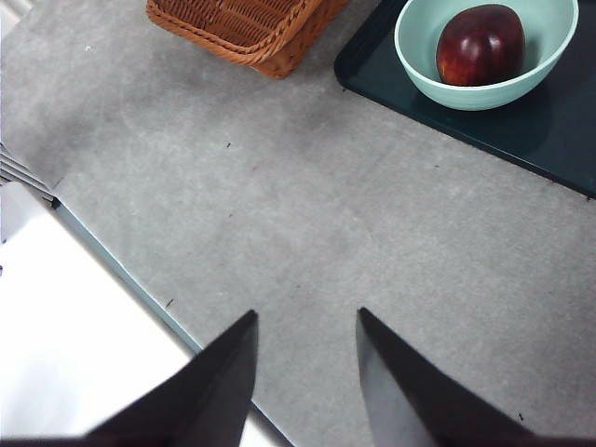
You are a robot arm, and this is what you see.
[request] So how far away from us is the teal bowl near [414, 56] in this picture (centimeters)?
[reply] 33.3 cm.
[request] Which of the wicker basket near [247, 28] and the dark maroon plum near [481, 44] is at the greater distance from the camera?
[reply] The wicker basket.
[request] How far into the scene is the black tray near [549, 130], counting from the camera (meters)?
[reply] 0.308 m.
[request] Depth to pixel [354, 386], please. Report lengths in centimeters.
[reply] 28.8 cm.
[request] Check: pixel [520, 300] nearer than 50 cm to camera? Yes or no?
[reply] Yes.
